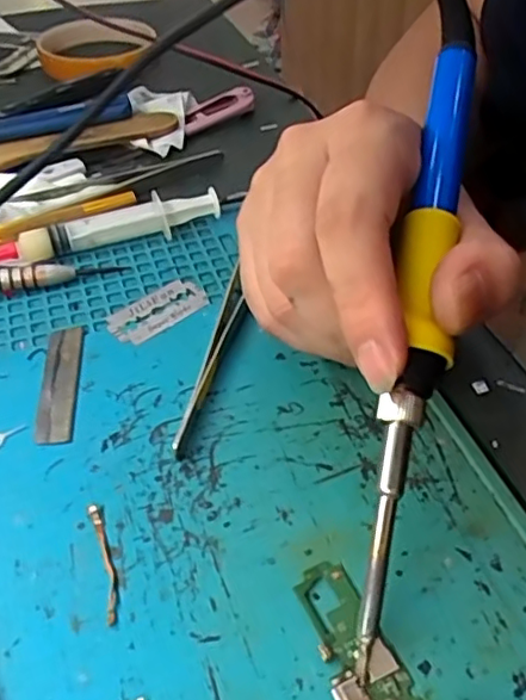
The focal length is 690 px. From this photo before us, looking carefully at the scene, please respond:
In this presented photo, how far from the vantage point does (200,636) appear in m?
0.186

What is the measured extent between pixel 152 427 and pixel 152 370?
0.028 m

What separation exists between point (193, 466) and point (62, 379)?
0.209 ft

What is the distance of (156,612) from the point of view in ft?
0.625

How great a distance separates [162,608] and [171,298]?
0.431 feet

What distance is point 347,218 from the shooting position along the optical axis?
0.599 feet

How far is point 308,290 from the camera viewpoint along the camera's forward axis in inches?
7.75

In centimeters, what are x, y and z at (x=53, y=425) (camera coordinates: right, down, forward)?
(-7.2, 2.6, 23.7)

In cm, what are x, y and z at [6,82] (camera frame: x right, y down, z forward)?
(-17.2, -17.9, 45.2)

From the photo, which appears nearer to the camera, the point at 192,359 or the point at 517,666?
the point at 517,666

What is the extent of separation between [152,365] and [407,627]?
12.7cm

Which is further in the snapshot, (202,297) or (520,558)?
(202,297)

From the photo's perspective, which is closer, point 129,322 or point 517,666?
point 517,666

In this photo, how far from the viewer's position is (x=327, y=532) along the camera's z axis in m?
0.206

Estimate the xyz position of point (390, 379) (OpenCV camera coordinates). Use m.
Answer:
(0.034, 0.008, 0.183)

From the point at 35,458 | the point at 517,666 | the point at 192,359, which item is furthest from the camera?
the point at 192,359

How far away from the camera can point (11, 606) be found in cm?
19.2

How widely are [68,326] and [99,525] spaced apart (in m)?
0.094

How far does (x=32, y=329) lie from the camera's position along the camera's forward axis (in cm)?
27.3

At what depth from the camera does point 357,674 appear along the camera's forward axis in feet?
0.576

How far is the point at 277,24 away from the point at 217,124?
2331 mm

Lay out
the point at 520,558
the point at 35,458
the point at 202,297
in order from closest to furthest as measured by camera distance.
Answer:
the point at 520,558 → the point at 35,458 → the point at 202,297

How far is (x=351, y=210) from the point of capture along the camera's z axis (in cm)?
18.3
